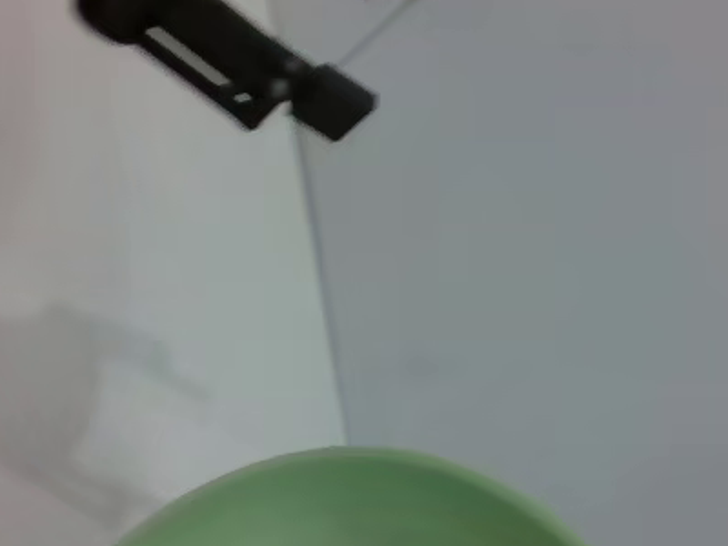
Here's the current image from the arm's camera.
Camera distance of pixel column 261, row 239?
A: 67 centimetres
B: 155 centimetres
C: 102 centimetres
A: 67 centimetres
Camera distance of pixel column 541, row 124?
A: 39 centimetres
B: 59 centimetres
C: 138 centimetres
D: 90 centimetres
B: 59 centimetres
Camera distance of pixel column 139, row 423?
A: 26 centimetres
B: 53 centimetres
B: 53 centimetres
Camera distance of pixel column 221, row 303?
A: 16 centimetres
B: 122 centimetres
C: 31 centimetres
D: 62 centimetres
D: 62 centimetres
Camera distance of pixel column 656, row 133?
A: 91 centimetres
B: 31 centimetres
C: 53 centimetres
C: 53 centimetres
Camera distance of pixel column 175, row 268?
A: 34 centimetres
B: 107 centimetres
C: 61 centimetres
D: 19 centimetres
C: 61 centimetres
how far away is pixel column 60, row 330 from the camera in this shot
A: 175 centimetres
B: 318 centimetres
C: 53 centimetres
D: 96 centimetres
C: 53 centimetres
So how far is pixel column 221, row 303 from pixel column 175, row 268?
A: 3 centimetres
B: 1 centimetre
C: 2 centimetres
A: 3 centimetres
